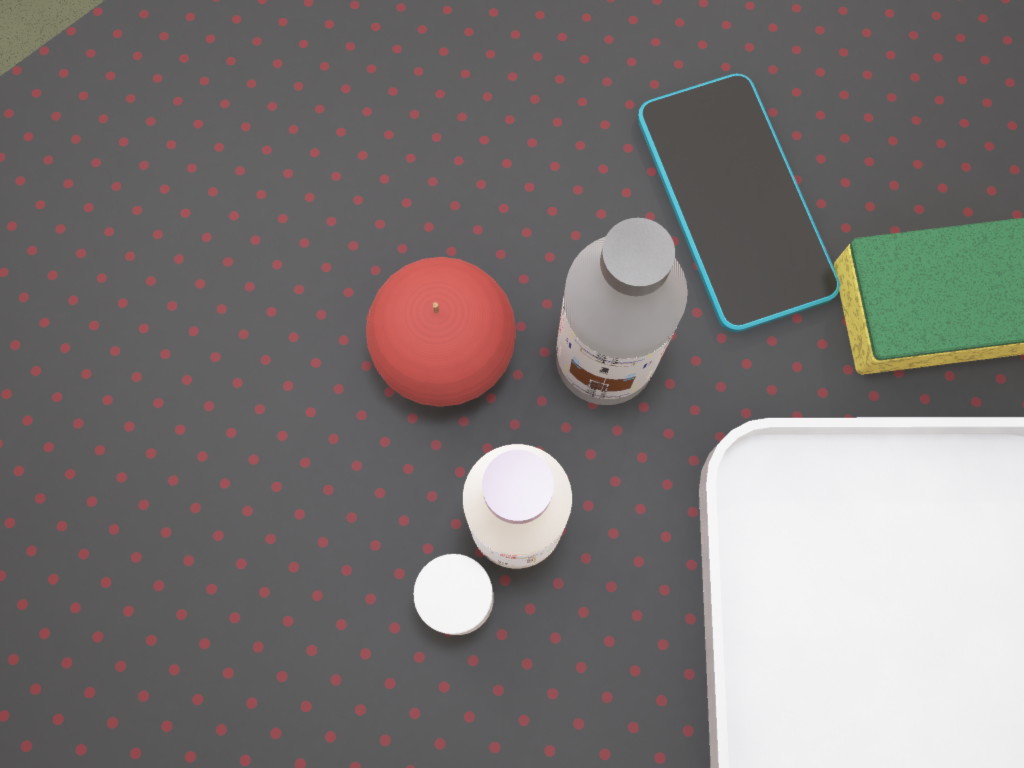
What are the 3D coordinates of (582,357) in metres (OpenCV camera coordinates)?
(0.034, -0.013, 0.524)

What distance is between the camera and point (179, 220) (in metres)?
0.623

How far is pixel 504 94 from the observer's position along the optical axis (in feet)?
2.106

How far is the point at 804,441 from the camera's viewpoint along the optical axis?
1.931ft

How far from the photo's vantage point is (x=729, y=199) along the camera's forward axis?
61.7cm

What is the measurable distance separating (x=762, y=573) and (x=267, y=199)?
0.348 meters

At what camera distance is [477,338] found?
0.537 m

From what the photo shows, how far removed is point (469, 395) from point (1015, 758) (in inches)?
13.13

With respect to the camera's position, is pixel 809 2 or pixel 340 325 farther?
pixel 809 2

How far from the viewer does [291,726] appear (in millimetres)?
556

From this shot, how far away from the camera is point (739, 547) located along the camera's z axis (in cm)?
57.5

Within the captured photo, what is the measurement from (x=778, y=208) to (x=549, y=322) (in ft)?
0.480

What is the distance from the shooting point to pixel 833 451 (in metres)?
0.587

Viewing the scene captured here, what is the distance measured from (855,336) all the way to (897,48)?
0.189 meters

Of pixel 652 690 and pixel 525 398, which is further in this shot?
pixel 525 398

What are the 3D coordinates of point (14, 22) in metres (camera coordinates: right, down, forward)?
(-0.626, -0.455, 1.359)

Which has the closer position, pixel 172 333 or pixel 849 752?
pixel 849 752
